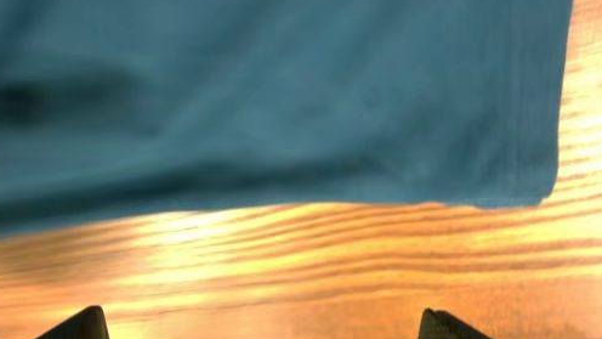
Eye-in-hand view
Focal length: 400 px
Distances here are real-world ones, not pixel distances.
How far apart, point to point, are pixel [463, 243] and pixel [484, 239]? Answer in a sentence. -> Measured point to point, pixel [463, 243] and pixel [484, 239] are 1.1 centimeters apart.
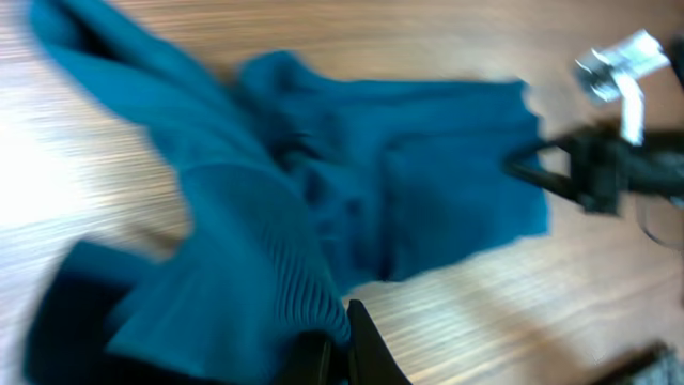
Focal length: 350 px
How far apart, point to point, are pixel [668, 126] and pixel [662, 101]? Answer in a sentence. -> Measured point to point, pixel [668, 126] and pixel [662, 101] are 4.0 centimeters apart.
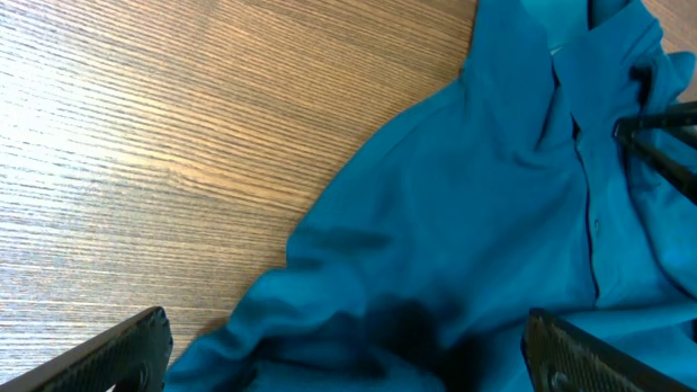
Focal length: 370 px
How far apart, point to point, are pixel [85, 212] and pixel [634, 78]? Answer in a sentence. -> Measured point to point, pixel [85, 212] and pixel [634, 78] are 38.7 centimeters apart.
